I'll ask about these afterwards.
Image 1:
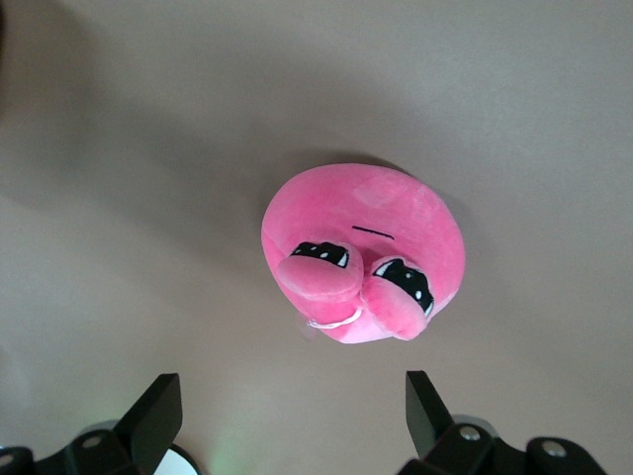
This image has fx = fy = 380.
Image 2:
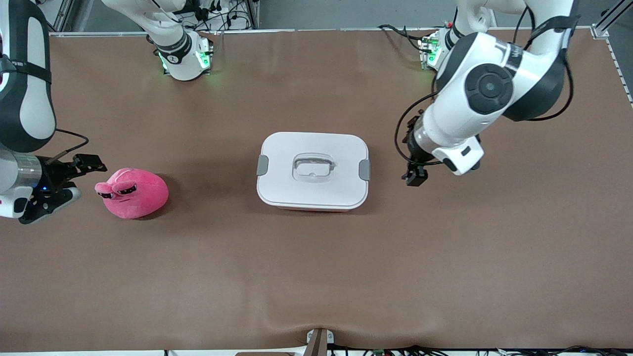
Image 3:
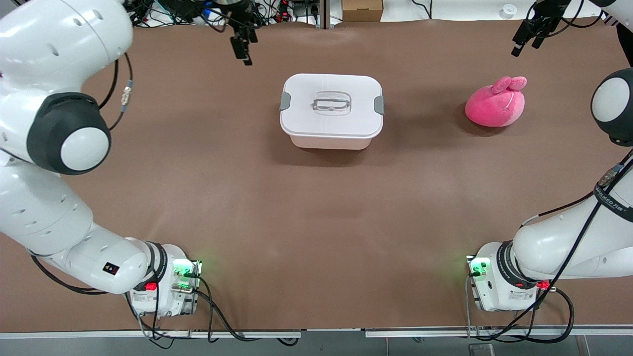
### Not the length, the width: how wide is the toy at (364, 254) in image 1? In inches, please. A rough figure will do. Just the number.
7

